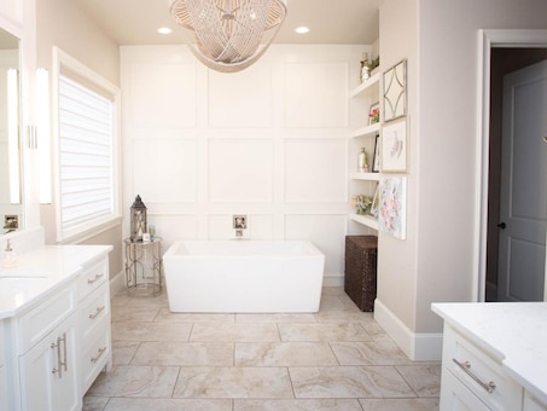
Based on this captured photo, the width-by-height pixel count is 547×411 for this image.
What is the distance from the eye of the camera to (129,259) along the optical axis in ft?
13.2

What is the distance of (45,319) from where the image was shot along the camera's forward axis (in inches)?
57.9

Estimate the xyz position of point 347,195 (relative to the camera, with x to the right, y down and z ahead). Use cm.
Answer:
(83, -13, 425)

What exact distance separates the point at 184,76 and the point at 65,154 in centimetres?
172

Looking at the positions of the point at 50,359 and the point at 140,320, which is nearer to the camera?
the point at 50,359

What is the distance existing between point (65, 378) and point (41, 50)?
6.82 feet

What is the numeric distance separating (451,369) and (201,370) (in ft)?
5.29

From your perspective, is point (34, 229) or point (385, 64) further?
point (385, 64)

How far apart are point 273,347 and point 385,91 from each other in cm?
230

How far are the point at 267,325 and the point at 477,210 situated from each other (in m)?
1.88

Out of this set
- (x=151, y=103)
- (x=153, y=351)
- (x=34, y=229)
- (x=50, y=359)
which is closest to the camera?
(x=50, y=359)

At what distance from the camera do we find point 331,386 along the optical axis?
237 cm

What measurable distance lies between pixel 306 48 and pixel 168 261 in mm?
2791

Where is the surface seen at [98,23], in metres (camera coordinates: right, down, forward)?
(-1.69, -1.76, 3.19)

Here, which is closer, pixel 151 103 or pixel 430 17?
pixel 430 17

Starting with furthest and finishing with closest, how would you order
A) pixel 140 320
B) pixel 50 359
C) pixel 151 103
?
pixel 151 103 → pixel 140 320 → pixel 50 359

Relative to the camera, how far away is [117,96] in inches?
148

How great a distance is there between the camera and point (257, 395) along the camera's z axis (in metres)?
2.23

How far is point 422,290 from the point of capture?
2719 millimetres

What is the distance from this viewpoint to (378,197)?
3335 millimetres

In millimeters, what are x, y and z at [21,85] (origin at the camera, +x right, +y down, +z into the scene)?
(-1566, -745, 2011)

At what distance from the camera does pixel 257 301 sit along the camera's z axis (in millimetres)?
3453

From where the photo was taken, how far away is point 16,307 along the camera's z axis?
1.24 metres
